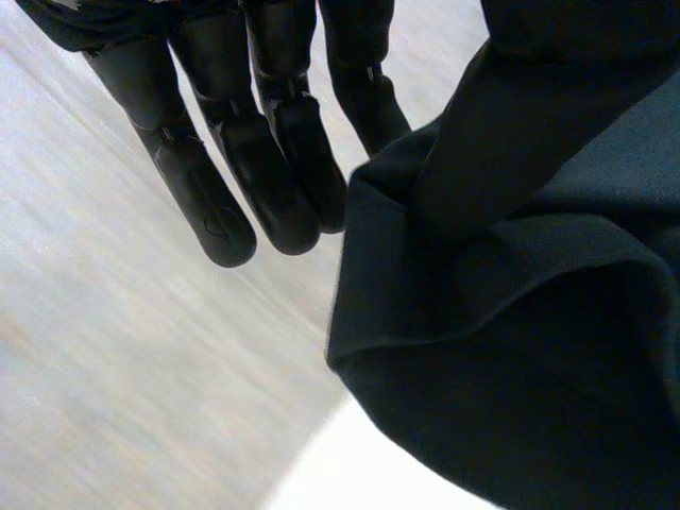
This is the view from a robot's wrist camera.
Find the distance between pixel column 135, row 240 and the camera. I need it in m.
0.56 m
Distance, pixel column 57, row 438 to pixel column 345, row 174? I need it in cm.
53 cm
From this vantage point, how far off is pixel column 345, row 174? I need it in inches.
27 in
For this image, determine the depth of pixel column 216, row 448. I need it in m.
0.56 m
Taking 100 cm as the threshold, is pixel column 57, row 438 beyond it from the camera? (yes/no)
No
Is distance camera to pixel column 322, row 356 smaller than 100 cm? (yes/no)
Yes
